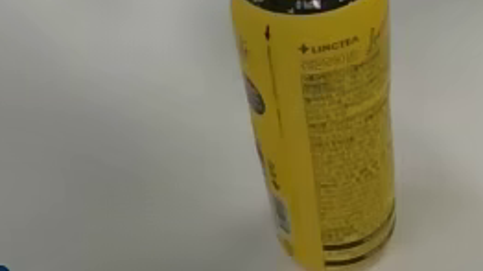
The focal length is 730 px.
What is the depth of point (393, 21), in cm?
51.4
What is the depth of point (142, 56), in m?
0.51
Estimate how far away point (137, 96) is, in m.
0.48
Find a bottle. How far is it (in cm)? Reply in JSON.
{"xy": [310, 24], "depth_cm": 26.1}
